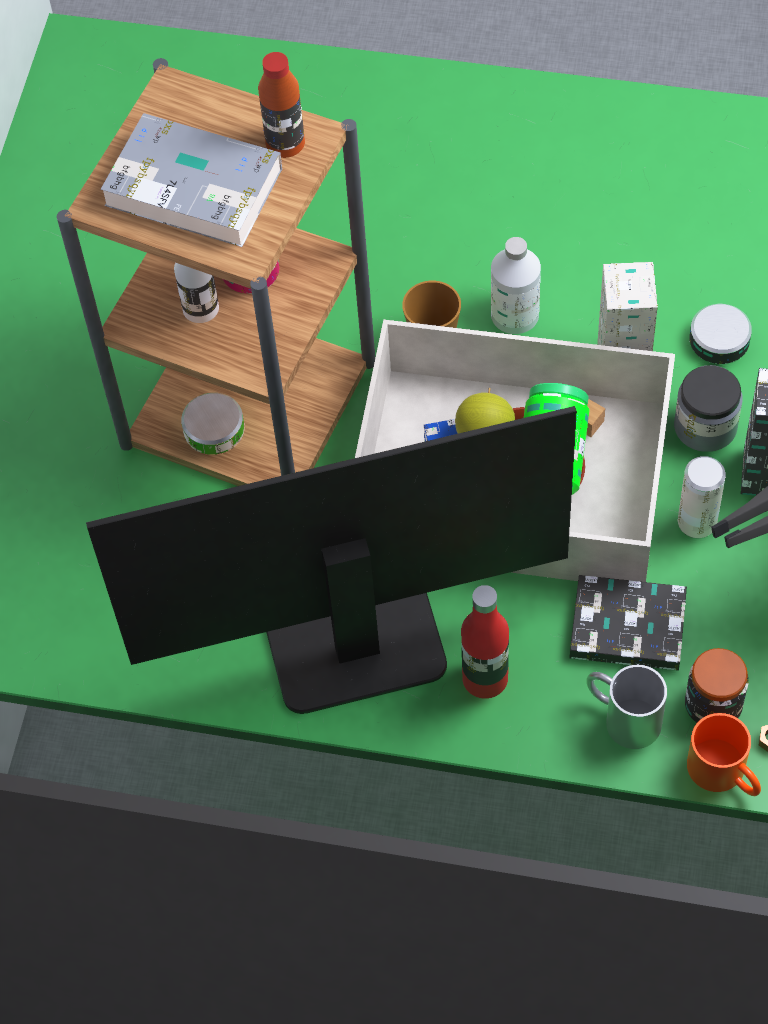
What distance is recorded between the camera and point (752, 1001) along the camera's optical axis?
267.9 centimetres

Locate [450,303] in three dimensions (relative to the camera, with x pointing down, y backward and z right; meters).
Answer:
(-0.293, -3.152, 0.094)

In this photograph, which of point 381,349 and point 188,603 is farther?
point 381,349

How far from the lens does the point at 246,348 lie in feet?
9.44

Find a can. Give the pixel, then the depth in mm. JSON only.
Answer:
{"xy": [720, 333], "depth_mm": 3142}

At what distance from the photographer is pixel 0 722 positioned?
383.0 centimetres

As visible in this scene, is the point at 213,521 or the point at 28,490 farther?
the point at 28,490

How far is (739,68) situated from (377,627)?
83.40 inches

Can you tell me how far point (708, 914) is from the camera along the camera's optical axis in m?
2.45

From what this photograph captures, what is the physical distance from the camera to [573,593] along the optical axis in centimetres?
298.8

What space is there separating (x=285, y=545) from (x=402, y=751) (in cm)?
36.0

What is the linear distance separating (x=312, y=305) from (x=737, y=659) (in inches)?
27.90

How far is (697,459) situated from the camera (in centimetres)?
292.7

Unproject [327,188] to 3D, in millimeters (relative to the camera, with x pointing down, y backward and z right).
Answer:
(-482, -3341, -84)

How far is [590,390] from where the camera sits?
123.14 inches

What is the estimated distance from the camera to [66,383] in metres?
3.19

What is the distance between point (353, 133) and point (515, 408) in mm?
516

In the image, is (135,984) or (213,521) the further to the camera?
(135,984)

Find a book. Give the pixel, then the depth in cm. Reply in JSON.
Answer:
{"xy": [192, 179], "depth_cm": 265.6}
